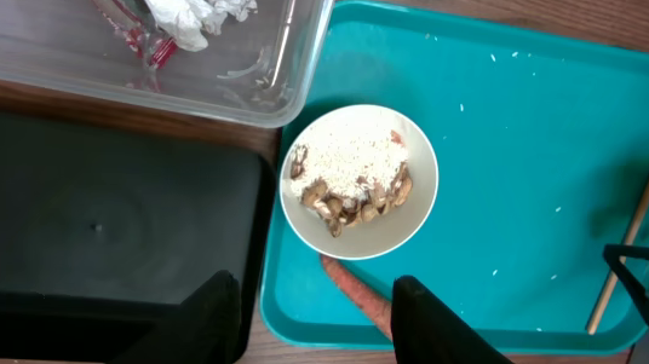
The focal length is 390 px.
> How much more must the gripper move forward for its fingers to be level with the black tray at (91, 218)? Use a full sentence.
The fingertips would draw level with the black tray at (91, 218) after a forward move of 7.2 inches.
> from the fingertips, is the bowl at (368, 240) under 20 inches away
Yes
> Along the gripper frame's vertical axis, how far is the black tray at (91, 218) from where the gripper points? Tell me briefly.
It's 4.4 inches down.
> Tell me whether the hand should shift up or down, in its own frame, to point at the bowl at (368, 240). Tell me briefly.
It's down in the gripper's frame.
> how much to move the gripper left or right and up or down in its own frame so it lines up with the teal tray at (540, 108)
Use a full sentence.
Move the gripper 7.8 inches to the right and 1.8 inches down.
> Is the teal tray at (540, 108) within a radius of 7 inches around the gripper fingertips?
No
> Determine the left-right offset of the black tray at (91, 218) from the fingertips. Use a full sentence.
Measured left/right from the fingertips, the black tray at (91, 218) sits 7.1 inches to the left.
